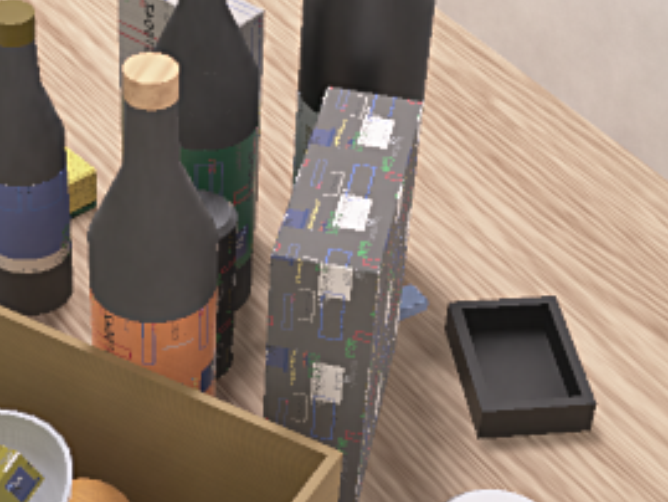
| distance camera to the bottle at column 23, row 172 | 1139 mm |
| the spot at pixel column 430, row 304 distance from lens | 1255 mm |
| the spot at pixel column 13, row 376 minus the spot at pixel column 137, row 95 depth | 143 mm |
| depth reading for the spot at pixel column 90, row 88 | 1440 mm |
| the spot at pixel column 63, row 306 distance to camera | 1228 mm |
| lens-to-spot at pixel column 18, row 418 distance | 1025 mm |
| camera range to the spot at pixel column 194, row 123 | 1116 mm |
| straight-line distance the spot at pixel column 137, row 95 to the bottle at column 23, row 172 | 237 mm |
